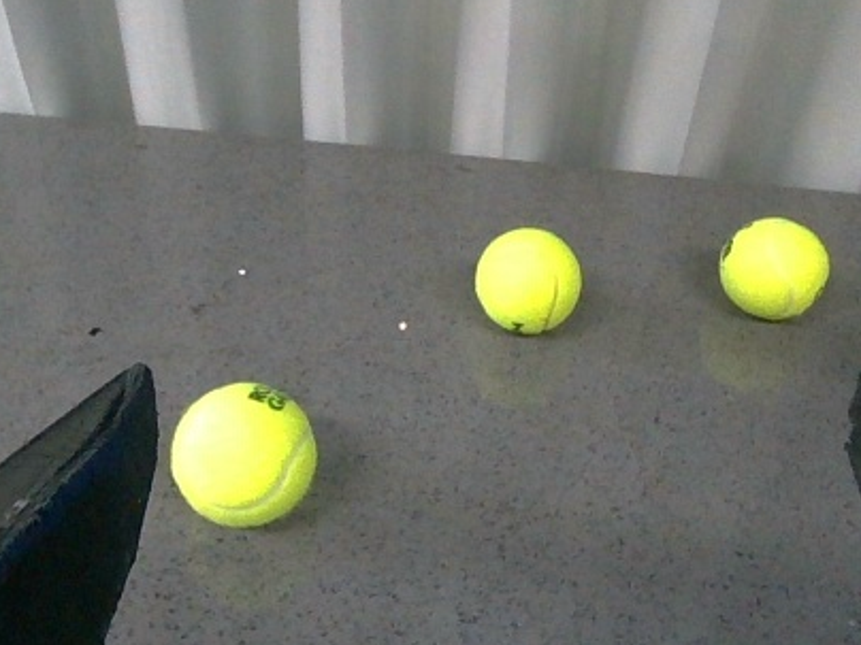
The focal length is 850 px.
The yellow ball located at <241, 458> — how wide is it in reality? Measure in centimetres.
6.3 cm
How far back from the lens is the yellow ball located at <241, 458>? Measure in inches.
14.6 in
